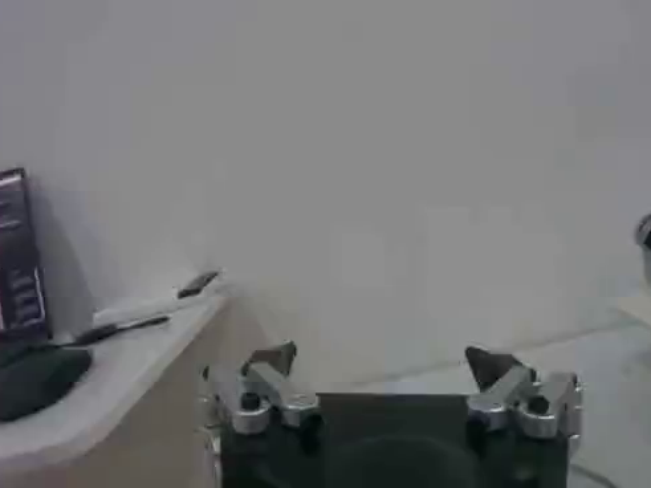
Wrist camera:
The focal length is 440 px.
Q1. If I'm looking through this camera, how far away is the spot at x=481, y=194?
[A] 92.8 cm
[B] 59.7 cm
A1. B

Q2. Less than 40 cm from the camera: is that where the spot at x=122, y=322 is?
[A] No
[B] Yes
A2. A

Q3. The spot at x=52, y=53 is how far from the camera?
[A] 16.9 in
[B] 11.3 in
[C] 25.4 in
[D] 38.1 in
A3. C

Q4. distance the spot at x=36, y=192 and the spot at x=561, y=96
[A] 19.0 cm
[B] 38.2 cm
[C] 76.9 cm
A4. C

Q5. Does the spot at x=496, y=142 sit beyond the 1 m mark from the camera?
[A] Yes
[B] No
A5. B

